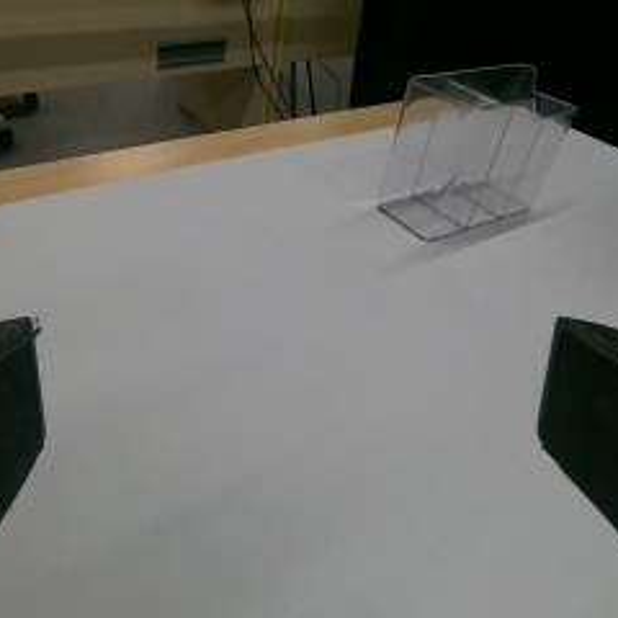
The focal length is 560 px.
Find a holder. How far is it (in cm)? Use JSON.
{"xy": [480, 135], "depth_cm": 36.3}
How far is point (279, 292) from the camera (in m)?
0.35
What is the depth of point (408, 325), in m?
0.33
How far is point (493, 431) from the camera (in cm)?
27.5
